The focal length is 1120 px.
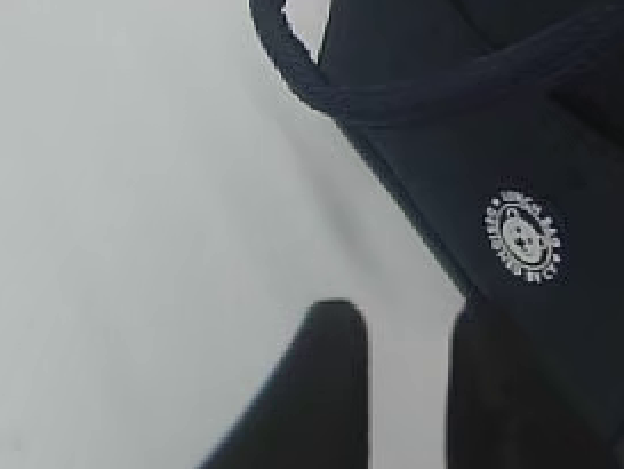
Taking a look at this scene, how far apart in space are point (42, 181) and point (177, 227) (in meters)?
0.064

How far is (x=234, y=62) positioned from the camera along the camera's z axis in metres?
0.522

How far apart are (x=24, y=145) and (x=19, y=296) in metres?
0.075

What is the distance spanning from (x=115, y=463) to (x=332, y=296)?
0.330ft

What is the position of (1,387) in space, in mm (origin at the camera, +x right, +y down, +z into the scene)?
(-115, 56, 442)

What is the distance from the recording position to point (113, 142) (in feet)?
1.641

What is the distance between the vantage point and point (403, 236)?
466 mm

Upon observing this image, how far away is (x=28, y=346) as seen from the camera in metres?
0.451

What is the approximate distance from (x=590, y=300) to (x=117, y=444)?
0.182m

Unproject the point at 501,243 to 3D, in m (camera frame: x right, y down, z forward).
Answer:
(0.063, 0.003, 0.374)

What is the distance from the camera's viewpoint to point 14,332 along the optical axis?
1.489ft

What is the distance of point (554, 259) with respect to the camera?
35.5 cm

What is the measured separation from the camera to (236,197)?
482mm

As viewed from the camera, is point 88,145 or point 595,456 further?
point 88,145

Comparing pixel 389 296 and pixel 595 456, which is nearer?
pixel 595 456

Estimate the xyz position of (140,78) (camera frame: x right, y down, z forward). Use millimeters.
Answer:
(-79, -72, 519)

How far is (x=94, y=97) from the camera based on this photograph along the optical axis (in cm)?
51.5

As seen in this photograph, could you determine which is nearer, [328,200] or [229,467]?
[229,467]

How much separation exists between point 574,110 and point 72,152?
0.254 metres

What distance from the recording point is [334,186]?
1.580ft

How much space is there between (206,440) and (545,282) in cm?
14.1
